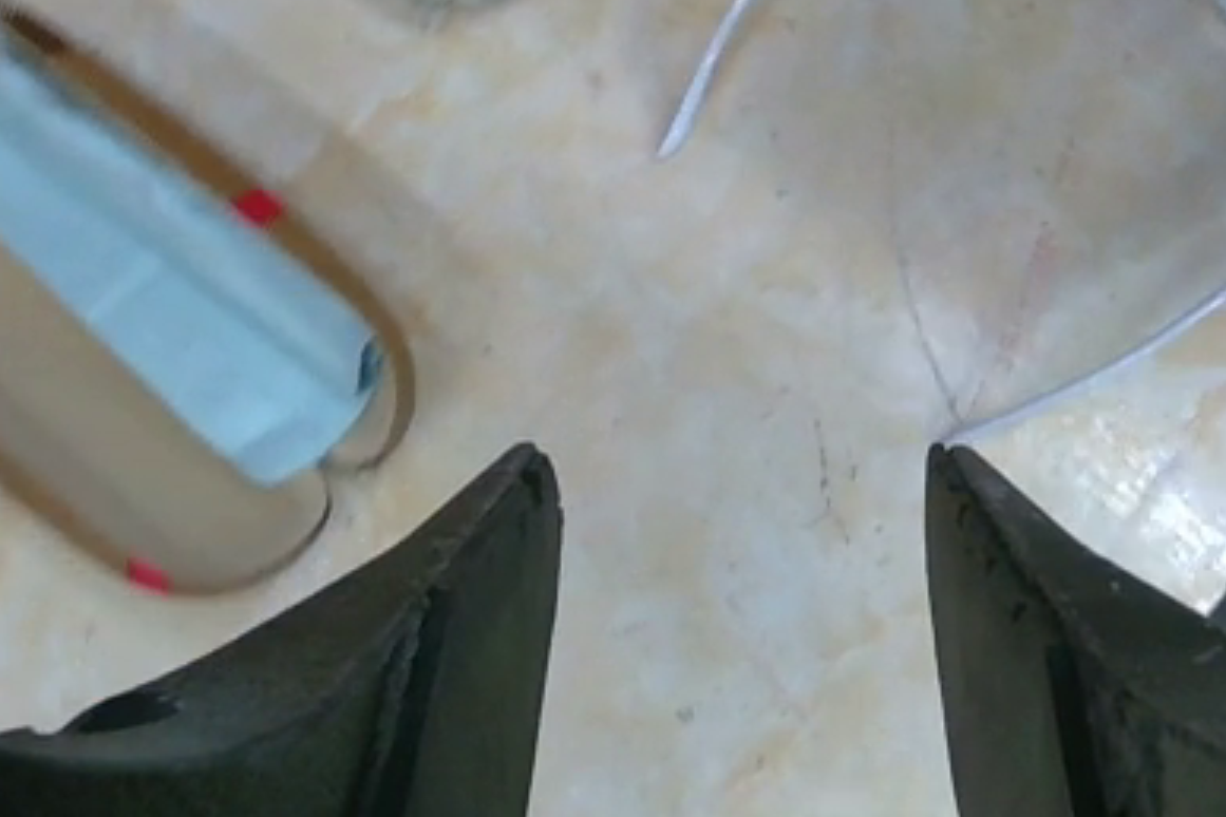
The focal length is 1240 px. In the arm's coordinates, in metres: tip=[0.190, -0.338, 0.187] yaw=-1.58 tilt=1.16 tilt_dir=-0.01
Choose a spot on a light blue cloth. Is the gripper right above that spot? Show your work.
Light blue cloth: at (223, 324)
Going straight down, the gripper lands at: (747, 586)
Gap right in the image ≈ -0.133 m
Gap up in the image ≈ 0.063 m
Image right, in the arm's axes = (cos(yaw), sin(yaw)) = (cos(-1.58), sin(-1.58)) = (-0.009, -1.000)
Image up, in the arm's axes = (-sin(yaw), cos(yaw)) = (1.000, -0.009)
Move = gap right × image right + gap up × image up = -0.133 × (-0.009, -1.000) + 0.063 × (1.000, -0.009) = (0.064, 0.132) m
Goal = tip + move = (0.190, -0.338) + (0.064, 0.132) = (0.254, -0.206) m
Distance to move = √(0.064² + 0.132²) = 0.147 m
Lined up (within 0.02 m)? 0.147 ≥ 0.02, so no
